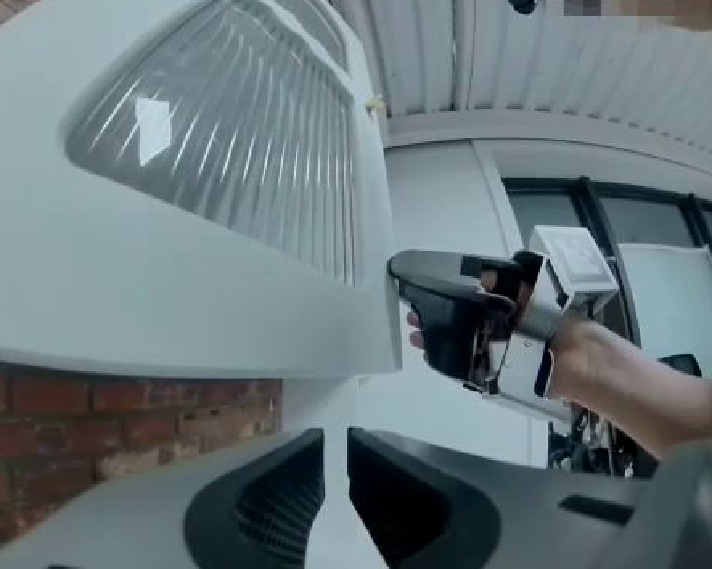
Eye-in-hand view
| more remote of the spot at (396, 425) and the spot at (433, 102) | the spot at (433, 102) |
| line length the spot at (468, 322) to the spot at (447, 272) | 2 inches |
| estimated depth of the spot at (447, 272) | 7 inches |
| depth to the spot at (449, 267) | 7 inches |
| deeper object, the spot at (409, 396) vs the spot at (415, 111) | the spot at (415, 111) |
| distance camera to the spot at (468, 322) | 8 inches |
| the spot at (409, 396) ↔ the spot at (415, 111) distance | 72 inches |
